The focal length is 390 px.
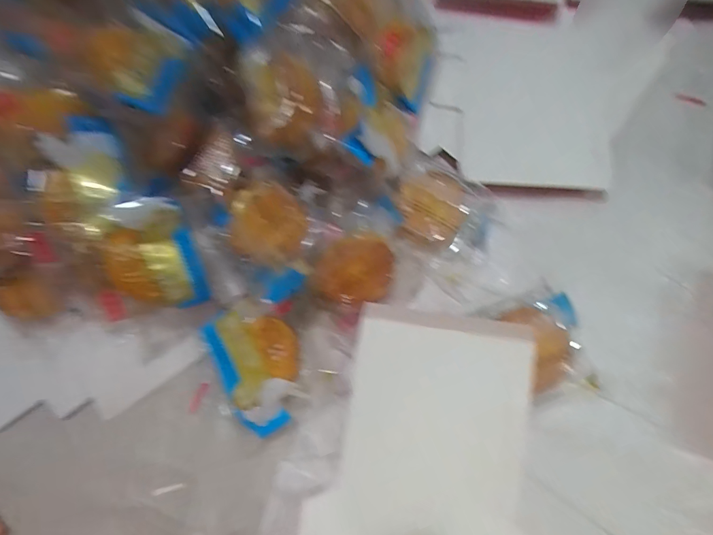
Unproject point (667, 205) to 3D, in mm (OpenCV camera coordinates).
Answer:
(262, -52, 327)

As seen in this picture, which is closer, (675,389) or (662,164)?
(675,389)

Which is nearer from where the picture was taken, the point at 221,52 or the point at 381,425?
the point at 381,425

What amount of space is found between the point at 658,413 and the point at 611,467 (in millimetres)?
54

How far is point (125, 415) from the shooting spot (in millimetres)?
335

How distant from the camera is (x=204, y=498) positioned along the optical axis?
12.13 inches

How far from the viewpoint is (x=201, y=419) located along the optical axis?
33.1cm

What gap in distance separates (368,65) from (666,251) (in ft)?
0.949

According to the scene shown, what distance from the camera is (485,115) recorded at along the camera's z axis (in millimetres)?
366

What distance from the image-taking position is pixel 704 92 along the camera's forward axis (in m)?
0.343

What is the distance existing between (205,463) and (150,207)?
8.22 inches

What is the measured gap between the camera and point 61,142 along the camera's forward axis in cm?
29.0

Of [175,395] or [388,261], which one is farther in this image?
[175,395]

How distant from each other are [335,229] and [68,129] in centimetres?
21.5

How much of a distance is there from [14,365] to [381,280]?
0.347 metres

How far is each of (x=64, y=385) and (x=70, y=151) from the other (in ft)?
0.678

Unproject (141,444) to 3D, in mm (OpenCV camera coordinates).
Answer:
(-181, 150, 327)

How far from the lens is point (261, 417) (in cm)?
29.3

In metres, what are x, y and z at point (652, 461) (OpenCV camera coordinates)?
(0.209, 0.137, 0.274)

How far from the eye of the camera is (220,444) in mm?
321

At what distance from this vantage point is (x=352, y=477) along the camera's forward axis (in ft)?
0.967
